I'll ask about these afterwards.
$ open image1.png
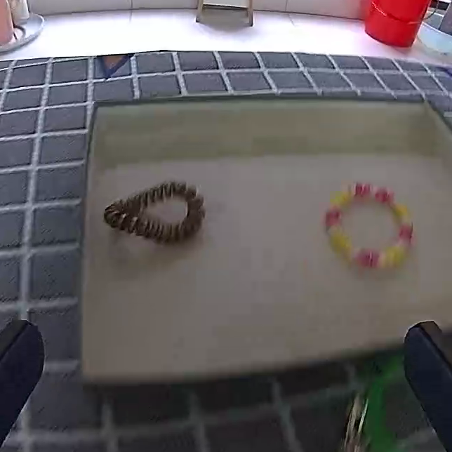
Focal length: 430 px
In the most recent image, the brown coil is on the left.
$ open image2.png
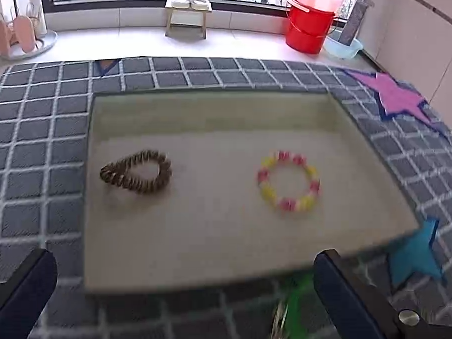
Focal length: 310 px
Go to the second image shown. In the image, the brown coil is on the left.
